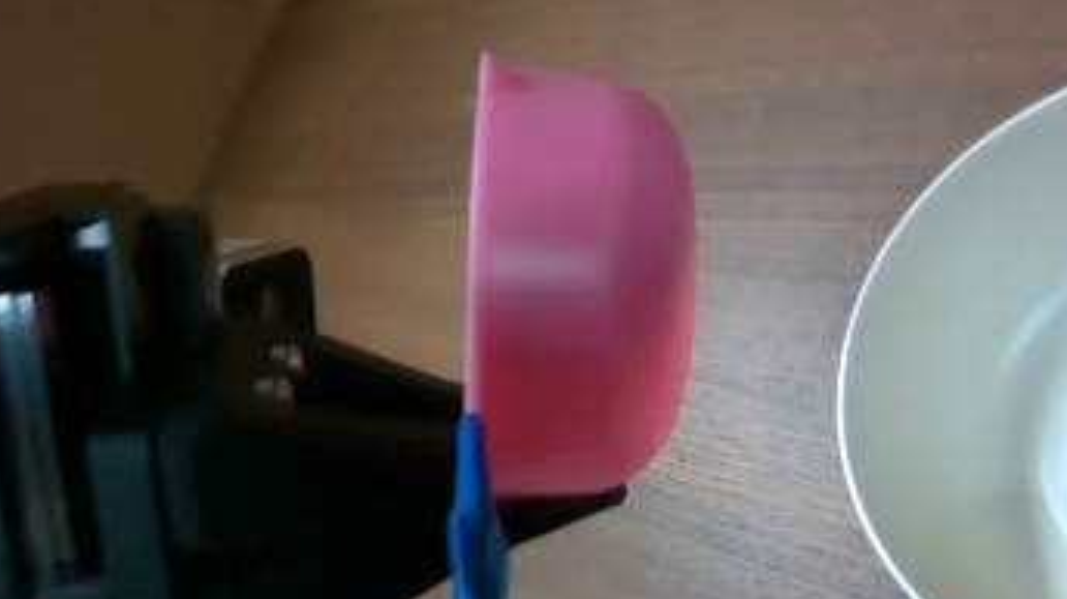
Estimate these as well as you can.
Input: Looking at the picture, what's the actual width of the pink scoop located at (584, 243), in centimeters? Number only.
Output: 3
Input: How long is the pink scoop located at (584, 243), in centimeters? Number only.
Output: 6
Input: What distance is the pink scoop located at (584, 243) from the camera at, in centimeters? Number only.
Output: 14
